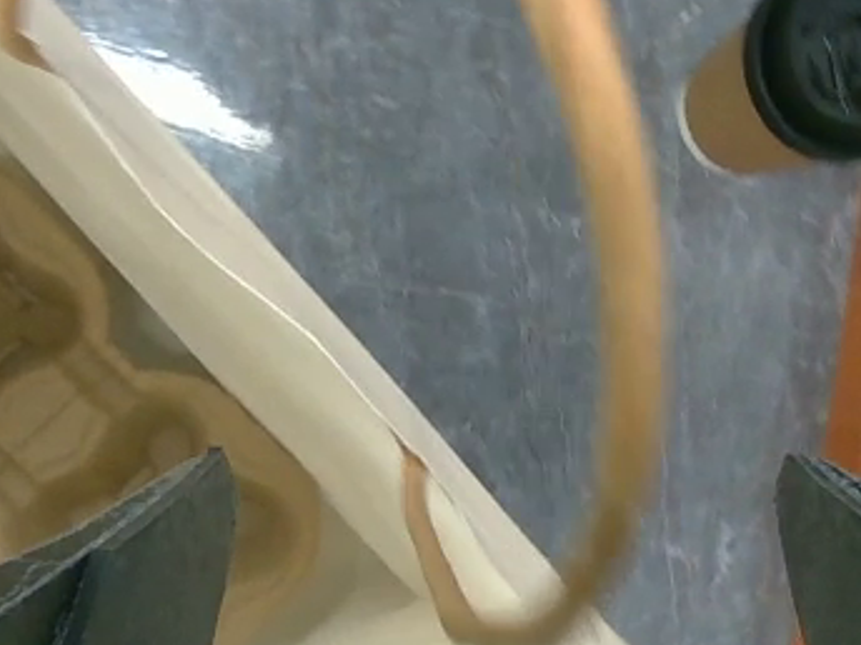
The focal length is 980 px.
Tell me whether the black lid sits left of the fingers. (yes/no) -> no
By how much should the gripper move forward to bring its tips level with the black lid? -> 0.281 m
